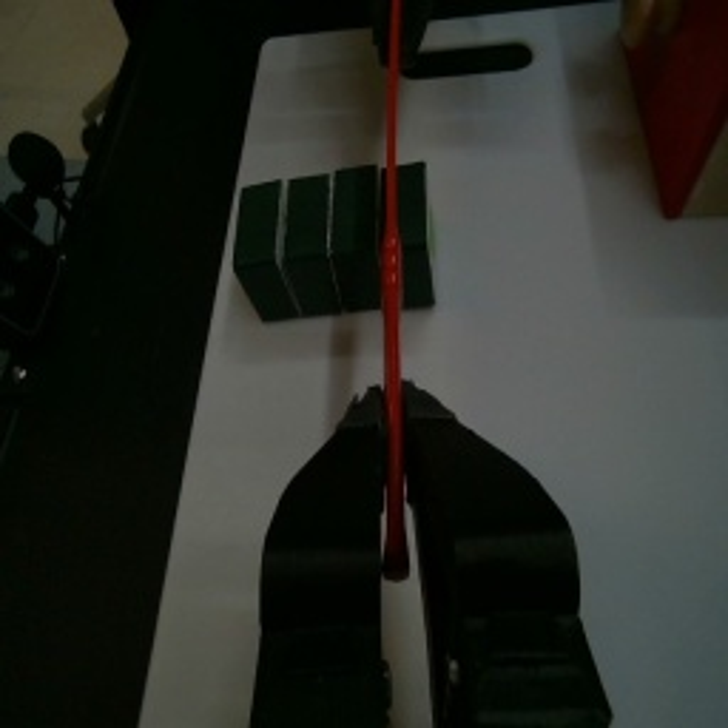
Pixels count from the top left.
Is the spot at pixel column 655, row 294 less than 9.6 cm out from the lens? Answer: No
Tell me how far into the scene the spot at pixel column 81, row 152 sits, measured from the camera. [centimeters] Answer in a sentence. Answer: The spot at pixel column 81, row 152 is at a depth of 30 cm.
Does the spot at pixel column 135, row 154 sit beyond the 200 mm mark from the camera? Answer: Yes
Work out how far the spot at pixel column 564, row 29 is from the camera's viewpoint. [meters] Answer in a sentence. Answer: The distance between the lens and the spot at pixel column 564, row 29 is 0.28 m.
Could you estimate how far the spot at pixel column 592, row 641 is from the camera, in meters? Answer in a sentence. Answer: From the lens, the spot at pixel column 592, row 641 is about 0.16 m away.
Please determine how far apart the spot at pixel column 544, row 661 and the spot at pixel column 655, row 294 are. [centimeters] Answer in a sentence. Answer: In the real scene, the spot at pixel column 544, row 661 and the spot at pixel column 655, row 294 are separated by 19 cm, point to point.
